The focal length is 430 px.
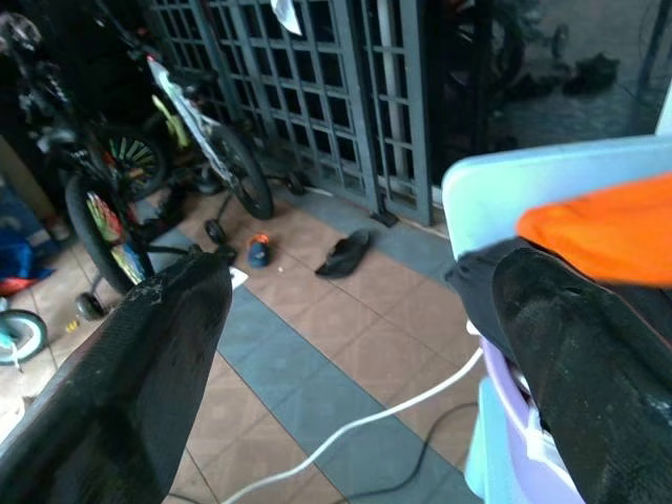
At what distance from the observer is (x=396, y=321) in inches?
43.90

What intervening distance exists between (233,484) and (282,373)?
26.8 cm

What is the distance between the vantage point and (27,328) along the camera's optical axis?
125.5 cm

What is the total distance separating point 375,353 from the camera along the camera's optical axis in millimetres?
1058

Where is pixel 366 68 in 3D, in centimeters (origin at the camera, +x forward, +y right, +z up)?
(119.6, 8.0, 52.3)

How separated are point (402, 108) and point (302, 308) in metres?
0.633

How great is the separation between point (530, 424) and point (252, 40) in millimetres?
1520

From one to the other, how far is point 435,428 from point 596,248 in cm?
70.5

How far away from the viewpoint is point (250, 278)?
134.0 cm

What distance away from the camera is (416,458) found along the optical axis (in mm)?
862

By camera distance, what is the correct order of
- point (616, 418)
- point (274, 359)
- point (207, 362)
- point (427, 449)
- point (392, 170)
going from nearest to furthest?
point (616, 418)
point (207, 362)
point (427, 449)
point (274, 359)
point (392, 170)

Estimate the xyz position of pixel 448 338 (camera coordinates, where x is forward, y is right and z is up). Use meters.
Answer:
(1.048, 0.272, -0.211)

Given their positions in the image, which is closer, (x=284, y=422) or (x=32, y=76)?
(x=284, y=422)

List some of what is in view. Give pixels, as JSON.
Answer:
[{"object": "white cable", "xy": [357, 422]}]

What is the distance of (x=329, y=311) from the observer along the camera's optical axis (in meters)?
1.181

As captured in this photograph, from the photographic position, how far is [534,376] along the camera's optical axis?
0.275 feet

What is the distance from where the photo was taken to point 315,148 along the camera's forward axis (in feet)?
5.036

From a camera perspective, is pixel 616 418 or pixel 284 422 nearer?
pixel 616 418
